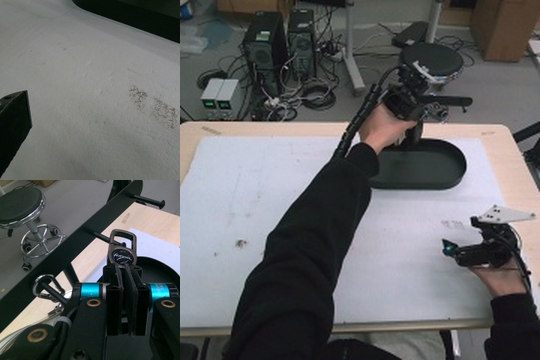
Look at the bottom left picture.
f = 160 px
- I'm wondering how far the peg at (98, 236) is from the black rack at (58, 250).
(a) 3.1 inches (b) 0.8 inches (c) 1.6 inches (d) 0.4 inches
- c
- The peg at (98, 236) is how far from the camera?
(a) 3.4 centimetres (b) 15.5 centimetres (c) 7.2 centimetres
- b
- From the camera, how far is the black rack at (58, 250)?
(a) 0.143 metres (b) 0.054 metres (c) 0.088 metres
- a
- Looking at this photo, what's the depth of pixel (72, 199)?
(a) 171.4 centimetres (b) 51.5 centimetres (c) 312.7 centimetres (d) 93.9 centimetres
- a
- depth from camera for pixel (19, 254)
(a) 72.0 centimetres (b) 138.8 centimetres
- b
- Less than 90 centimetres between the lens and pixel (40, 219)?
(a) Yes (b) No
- b
